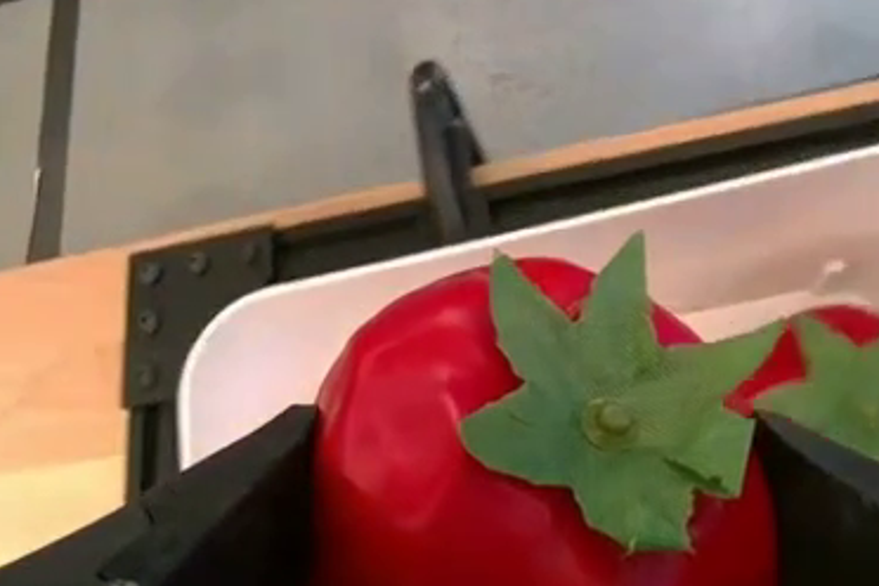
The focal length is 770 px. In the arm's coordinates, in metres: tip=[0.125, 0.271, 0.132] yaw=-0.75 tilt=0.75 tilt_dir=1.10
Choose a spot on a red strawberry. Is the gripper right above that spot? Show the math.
Red strawberry: pixel (521, 506)
Going straight down, the gripper lands at: (528, 456)
Offset right in the picture ≈ 0.002 m
Offset up in the picture ≈ -0.010 m
Picture right, in the arm's axes = (cos(yaw), sin(yaw)) = (cos(-0.75), sin(-0.75)) = (0.732, -0.682)
Picture up, in the arm's axes = (-sin(yaw), cos(yaw)) = (0.682, 0.732)
Move = offset right × picture right + offset up × picture up = 0.002 × (0.732, -0.682) + (-0.010) × (0.682, 0.732) = (-0.005, -0.009) m
Target = tip + move = (0.125, 0.271) + (-0.005, -0.009) = (0.120, 0.262) m
Distance to move = √((-0.005)² + (-0.009)²) = 0.010 m
Lined up (within 0.02 m)? 0.010 < 0.02, so yes
